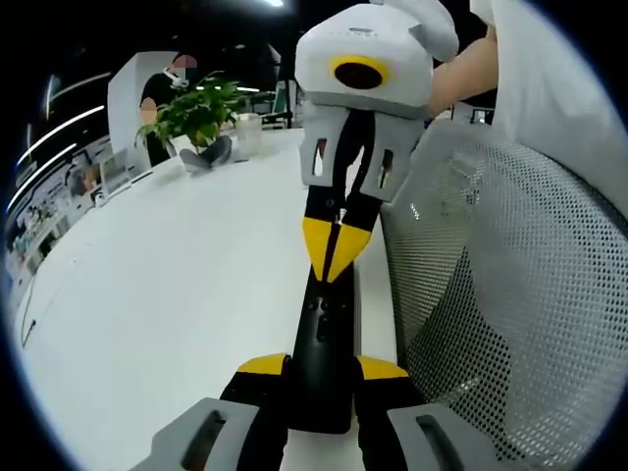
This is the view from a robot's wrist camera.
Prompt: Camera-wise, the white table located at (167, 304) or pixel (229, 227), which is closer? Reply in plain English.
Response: The white table located at (167, 304) sits closer.

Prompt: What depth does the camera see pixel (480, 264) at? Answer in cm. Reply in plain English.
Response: 13.1 cm or so.

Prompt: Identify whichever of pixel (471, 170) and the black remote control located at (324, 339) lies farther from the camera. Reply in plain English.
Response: Pixel (471, 170) is farther.

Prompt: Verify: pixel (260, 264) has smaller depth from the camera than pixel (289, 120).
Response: yes

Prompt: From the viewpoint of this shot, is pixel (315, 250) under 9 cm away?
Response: no

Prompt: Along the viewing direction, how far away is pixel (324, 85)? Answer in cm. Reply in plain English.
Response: The camera is 8.8 cm from pixel (324, 85).

